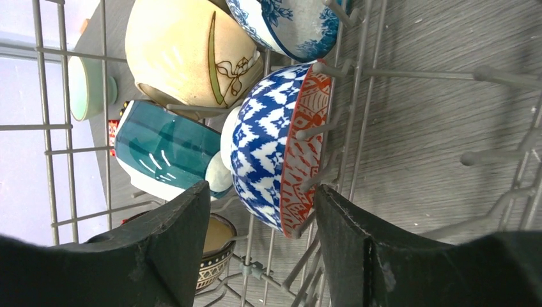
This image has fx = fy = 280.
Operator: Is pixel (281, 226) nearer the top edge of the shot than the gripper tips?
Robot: No.
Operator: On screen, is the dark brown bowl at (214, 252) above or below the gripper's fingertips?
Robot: The dark brown bowl at (214, 252) appears below the gripper's fingertips in the picture.
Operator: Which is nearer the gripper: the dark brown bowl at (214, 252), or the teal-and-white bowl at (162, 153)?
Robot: If you compare the dark brown bowl at (214, 252) and the teal-and-white bowl at (162, 153), the one nearest the gripper jaws is the teal-and-white bowl.
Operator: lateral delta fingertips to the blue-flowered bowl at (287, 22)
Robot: The off-center distance of the blue-flowered bowl at (287, 22) from the gripper centerline is 0.7in to the right.
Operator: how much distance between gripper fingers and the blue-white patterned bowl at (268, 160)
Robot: From the end effector fingertips to the blue-white patterned bowl at (268, 160) it is 0.8in.
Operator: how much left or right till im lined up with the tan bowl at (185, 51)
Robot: The TCP must translate sideways to align with the tan bowl at (185, 51), by 2.1in to the left.
